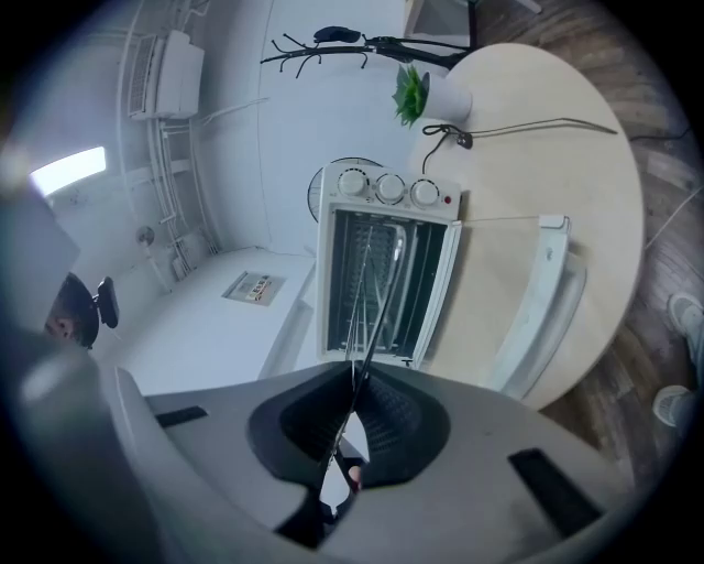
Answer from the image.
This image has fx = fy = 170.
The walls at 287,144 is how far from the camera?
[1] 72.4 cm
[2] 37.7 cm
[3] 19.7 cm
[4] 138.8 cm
4
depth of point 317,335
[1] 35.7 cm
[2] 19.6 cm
1
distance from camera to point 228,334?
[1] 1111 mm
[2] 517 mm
1
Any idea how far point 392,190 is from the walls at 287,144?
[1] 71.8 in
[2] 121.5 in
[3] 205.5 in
1
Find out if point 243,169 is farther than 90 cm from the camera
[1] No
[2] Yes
2
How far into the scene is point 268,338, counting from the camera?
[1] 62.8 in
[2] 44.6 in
2
